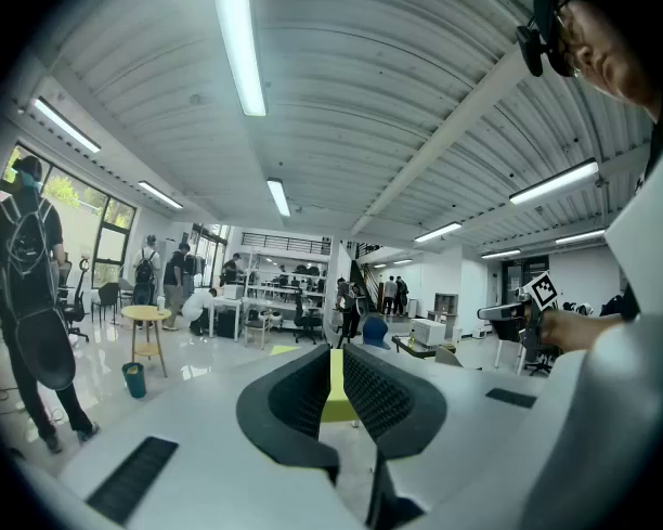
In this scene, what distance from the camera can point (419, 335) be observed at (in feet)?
6.97

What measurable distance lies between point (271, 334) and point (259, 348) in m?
0.95

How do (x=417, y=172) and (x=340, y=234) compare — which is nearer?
(x=417, y=172)

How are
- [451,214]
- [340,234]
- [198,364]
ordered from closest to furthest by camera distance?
[198,364] < [451,214] < [340,234]

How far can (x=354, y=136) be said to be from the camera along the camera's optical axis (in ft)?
5.90

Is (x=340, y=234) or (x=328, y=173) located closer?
(x=328, y=173)

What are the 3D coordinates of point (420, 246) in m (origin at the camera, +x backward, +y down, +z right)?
(-5.790, -0.707, 3.397)

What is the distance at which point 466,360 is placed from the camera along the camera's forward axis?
298.1 centimetres

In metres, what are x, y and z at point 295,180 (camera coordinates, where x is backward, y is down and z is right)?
(-2.948, -1.628, -0.704)

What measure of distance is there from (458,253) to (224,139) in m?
7.19

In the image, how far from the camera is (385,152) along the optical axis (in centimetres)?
200.4

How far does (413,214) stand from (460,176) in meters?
1.69

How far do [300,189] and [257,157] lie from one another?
4.340 ft

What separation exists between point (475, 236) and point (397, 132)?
4761 mm

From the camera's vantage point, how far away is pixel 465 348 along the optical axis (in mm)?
3713

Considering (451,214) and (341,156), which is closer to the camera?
(341,156)

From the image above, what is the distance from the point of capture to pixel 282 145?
2.05m

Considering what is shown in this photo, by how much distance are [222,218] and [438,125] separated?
596.3cm

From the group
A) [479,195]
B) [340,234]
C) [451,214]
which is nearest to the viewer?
[479,195]

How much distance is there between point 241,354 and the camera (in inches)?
105.31

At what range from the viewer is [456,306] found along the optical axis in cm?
490.4

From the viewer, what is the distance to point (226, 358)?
2.43m

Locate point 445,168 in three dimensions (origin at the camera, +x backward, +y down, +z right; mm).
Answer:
(-2019, -1499, 1753)
